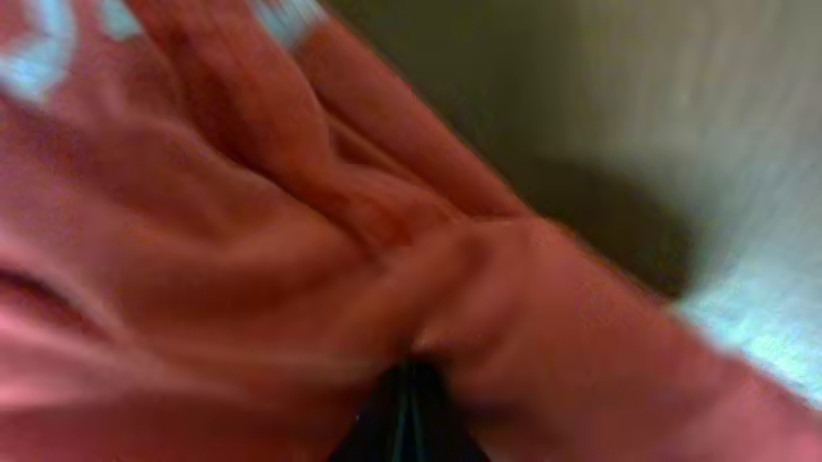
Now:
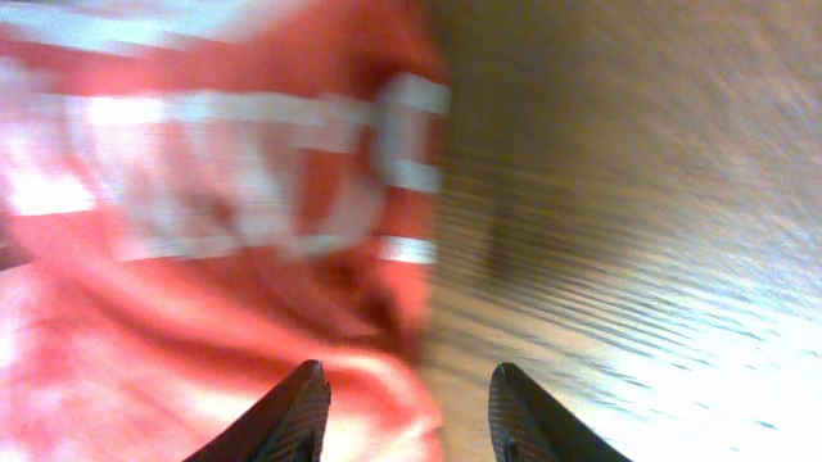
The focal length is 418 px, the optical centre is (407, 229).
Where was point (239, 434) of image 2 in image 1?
on the gripper
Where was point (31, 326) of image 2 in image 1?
out of view
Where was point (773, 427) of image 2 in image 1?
out of view
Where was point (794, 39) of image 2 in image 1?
out of view
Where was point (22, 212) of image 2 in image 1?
out of view
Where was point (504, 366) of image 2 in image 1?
on the gripper
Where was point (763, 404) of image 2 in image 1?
out of view
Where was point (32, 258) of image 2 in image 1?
out of view
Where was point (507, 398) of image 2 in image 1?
on the gripper
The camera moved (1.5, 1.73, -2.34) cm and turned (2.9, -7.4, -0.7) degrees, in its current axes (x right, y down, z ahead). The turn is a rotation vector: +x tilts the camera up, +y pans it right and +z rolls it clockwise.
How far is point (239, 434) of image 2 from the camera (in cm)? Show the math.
In image 1: it moves with the camera, so can't triangulate
Depth by eye: about 6.0 cm
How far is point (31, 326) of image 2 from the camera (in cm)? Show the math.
In image 1: out of view, so can't triangulate
Depth by eye: about 19.9 cm
